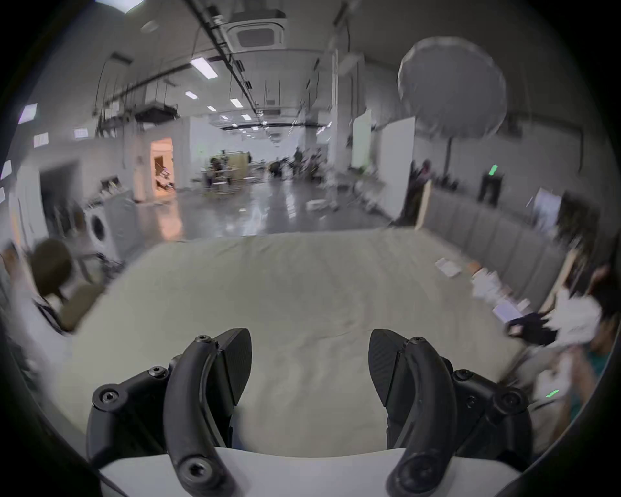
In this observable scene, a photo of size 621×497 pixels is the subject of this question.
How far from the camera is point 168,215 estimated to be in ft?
11.09

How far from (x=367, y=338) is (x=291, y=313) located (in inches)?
9.79

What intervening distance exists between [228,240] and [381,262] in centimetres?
87.2

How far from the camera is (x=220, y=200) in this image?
4.44 meters

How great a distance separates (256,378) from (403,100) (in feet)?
5.77

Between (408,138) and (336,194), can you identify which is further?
(336,194)

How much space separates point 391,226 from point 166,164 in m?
7.66

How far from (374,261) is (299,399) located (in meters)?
0.72

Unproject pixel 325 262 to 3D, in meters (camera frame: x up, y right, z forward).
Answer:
(-0.062, 0.069, 0.861)

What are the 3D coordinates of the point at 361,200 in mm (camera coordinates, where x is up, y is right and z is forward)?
(1225, 1270, 4441)

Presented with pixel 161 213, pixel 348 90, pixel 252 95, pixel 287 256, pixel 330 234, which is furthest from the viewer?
pixel 252 95

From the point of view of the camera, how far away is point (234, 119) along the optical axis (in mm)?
5862

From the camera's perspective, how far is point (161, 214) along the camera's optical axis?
11.324 ft

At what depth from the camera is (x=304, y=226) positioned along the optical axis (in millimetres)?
2813

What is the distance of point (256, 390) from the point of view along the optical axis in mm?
325

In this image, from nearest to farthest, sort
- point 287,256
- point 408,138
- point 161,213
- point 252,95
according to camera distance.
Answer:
1. point 287,256
2. point 408,138
3. point 161,213
4. point 252,95

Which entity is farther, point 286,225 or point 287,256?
point 286,225

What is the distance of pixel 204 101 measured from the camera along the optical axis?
4790 mm

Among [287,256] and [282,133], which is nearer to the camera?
[287,256]

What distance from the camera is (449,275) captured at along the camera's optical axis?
771 millimetres

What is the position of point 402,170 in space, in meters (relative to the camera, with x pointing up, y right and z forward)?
(1.325, 1.545, 2.681)

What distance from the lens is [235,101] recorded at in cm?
531.7

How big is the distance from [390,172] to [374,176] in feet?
1.24
